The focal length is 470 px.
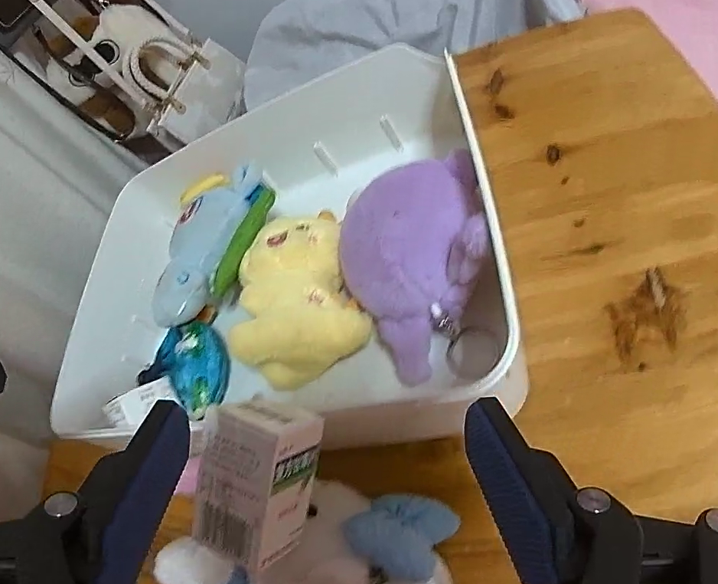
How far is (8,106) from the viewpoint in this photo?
503mm

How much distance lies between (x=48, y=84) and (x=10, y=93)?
145 millimetres

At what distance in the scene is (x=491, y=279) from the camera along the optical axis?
25.5 cm

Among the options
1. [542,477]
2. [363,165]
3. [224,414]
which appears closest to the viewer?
[542,477]

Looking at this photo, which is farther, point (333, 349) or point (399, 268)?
point (333, 349)

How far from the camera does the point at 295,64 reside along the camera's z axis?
2.143 ft

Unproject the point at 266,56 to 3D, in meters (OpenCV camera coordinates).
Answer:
(-0.143, -0.376, 0.681)

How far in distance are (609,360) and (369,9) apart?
595mm

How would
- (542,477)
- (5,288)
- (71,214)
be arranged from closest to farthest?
(542,477)
(5,288)
(71,214)

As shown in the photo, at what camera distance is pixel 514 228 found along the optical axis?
0.283 meters

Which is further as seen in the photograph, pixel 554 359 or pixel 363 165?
pixel 363 165

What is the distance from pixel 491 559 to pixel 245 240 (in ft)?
0.790

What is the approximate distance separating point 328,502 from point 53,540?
5.87 inches

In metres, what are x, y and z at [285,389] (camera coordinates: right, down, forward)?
(-0.047, 0.062, 0.295)

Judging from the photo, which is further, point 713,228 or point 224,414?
point 713,228

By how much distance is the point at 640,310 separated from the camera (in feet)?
0.726

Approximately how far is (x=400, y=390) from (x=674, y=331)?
15.6 cm

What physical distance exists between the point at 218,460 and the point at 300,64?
636 mm

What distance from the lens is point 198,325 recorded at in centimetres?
32.5

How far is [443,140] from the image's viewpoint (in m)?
0.342

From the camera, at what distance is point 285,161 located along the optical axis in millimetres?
370

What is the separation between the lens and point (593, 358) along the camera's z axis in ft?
0.732

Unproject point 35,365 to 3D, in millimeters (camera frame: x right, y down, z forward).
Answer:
(-413, 97, 501)
